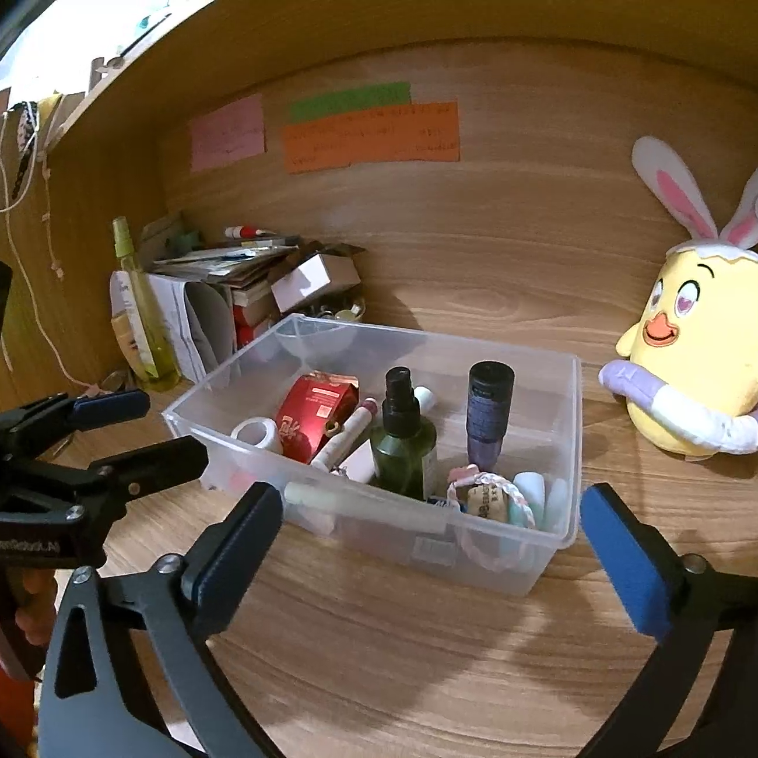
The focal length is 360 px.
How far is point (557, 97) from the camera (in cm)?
23.7
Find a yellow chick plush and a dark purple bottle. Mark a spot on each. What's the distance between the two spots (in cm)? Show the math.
Yellow chick plush: pixel (702, 348), depth ≈ 19.4 cm
Dark purple bottle: pixel (488, 377), depth ≈ 19.8 cm
Difference in the image plane ≈ 15.6 cm
Depth difference = 19.8 − 19.4 = 0.4 cm
Total distance = √(difference in the image plane² + depth difference²) = √(15.6² + 0.4²) = 15.6 cm
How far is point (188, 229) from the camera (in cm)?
42.7
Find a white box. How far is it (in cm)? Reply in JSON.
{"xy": [323, 274], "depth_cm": 33.5}
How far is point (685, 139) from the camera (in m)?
0.21
